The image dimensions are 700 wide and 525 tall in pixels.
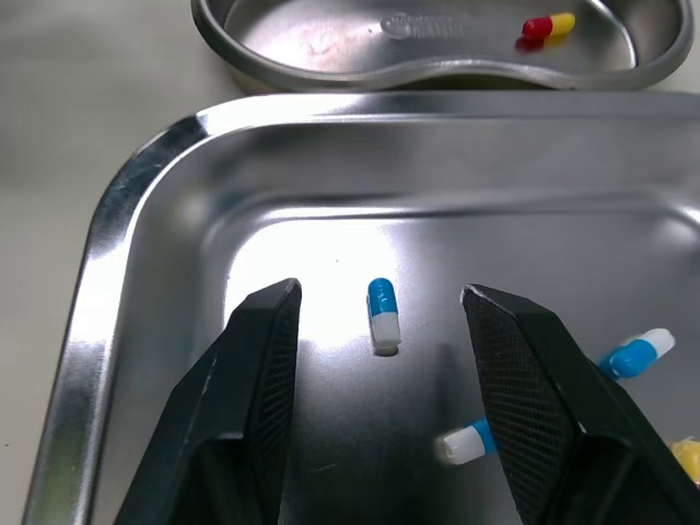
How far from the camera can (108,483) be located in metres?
0.09

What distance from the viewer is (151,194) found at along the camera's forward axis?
114 mm

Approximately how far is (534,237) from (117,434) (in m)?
0.13

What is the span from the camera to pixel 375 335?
12.2cm

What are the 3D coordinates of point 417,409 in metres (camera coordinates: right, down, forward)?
(0.018, 0.039, 0.115)

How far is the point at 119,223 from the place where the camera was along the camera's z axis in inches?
4.30

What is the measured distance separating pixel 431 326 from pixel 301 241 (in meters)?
0.05

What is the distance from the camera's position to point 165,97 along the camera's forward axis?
160 mm

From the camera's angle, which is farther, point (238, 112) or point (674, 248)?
point (674, 248)

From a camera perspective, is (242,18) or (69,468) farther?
(242,18)

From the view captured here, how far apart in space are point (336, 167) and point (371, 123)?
0.02m

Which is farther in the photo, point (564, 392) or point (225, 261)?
point (225, 261)

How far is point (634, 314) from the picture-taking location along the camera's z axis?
0.13m

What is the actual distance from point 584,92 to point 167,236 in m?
0.14

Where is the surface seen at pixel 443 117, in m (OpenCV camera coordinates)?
(0.028, -0.044, 0.130)

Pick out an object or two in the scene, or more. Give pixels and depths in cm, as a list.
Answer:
- blue-white capsule (382, 313): 12.2 cm

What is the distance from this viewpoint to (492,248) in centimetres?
13.9

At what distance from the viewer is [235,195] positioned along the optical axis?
130 millimetres
